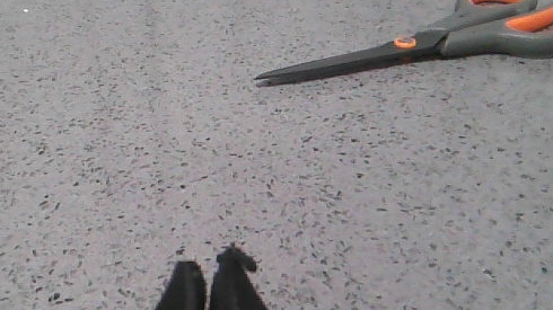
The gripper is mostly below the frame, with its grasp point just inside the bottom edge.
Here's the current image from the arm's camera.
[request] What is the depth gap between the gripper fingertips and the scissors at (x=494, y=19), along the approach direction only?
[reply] 20.9 centimeters
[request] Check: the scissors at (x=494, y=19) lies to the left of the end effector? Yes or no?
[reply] No
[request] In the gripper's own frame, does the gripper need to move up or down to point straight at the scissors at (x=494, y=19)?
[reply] Up
